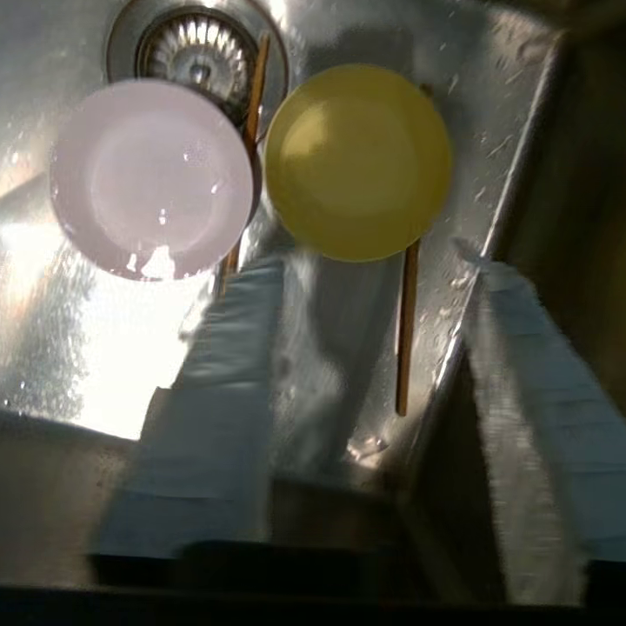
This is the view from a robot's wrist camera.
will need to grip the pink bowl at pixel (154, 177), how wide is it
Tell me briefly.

I'd put it at 0.123m.

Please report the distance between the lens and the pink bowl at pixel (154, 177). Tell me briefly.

I'd say 0.345m.

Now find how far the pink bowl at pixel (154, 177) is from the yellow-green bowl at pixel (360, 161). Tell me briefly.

It's about 0.129m.

